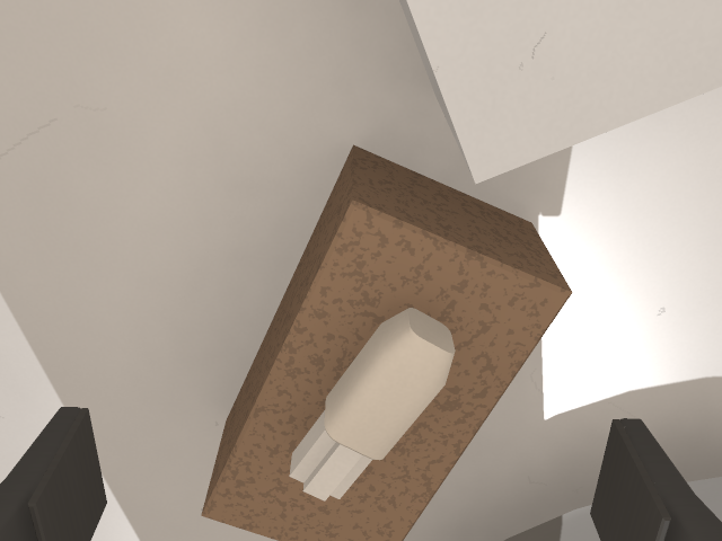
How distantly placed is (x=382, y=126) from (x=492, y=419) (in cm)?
8.6

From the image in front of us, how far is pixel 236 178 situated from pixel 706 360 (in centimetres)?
12.7

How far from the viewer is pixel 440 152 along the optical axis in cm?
15.2

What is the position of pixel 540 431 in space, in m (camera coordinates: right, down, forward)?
(0.049, 0.044, 0.188)

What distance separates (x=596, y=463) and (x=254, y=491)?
0.325ft

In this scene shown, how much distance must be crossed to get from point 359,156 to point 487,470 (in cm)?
10.1

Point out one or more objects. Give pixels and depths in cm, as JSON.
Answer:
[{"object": "plug", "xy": [375, 402], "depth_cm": 12.3}, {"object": "box", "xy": [334, 310], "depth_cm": 13.0}]

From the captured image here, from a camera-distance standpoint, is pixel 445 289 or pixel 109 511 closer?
pixel 445 289

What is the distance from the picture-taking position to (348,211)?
121 mm

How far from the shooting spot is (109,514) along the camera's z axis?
0.663ft

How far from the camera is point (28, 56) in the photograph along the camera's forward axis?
0.466 feet

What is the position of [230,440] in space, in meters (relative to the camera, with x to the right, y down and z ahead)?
(-0.030, 0.039, 0.157)

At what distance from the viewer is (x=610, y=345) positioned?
176mm

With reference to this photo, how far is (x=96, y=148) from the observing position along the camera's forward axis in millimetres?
151

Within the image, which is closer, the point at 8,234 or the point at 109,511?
the point at 8,234

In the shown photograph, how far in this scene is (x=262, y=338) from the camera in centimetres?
17.4

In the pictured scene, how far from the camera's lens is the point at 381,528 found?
156mm

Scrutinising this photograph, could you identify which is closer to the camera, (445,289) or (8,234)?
(445,289)
